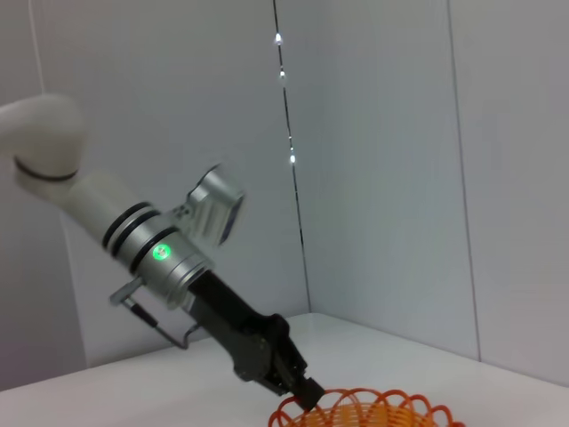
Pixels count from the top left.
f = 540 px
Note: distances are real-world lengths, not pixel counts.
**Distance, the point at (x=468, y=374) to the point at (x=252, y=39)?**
26.2 inches

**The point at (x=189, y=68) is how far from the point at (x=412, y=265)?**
19.6 inches

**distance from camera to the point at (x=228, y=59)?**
37.5 inches

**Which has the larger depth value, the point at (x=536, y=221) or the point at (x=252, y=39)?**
The point at (x=252, y=39)

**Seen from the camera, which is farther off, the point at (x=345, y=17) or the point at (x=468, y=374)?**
The point at (x=345, y=17)

